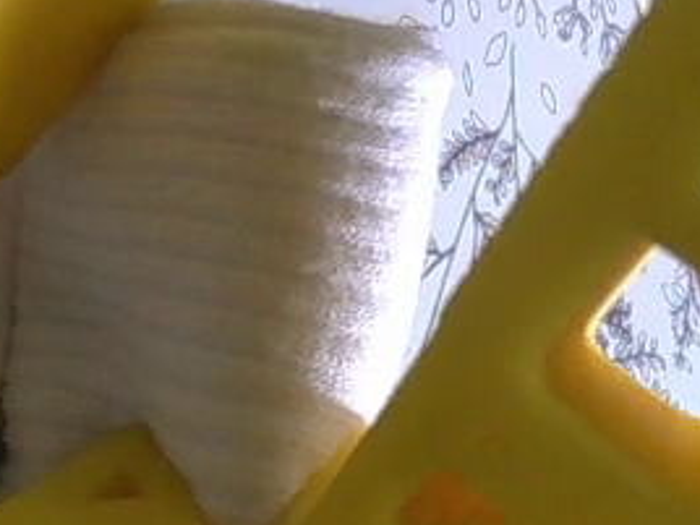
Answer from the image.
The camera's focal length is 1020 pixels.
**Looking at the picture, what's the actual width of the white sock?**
~39 mm

